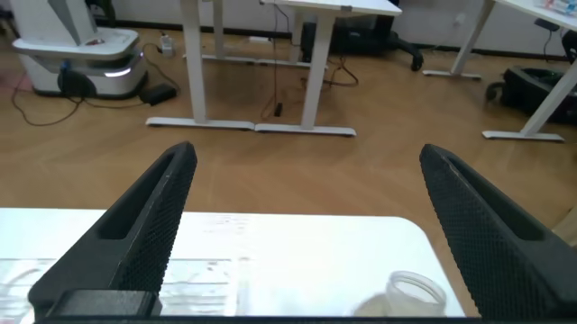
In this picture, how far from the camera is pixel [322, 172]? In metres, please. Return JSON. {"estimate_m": 1.46}
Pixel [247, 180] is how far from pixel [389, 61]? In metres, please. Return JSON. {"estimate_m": 2.05}
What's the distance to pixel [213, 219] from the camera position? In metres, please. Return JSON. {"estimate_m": 0.32}
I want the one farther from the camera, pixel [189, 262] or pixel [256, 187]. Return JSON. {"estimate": "pixel [256, 187]"}
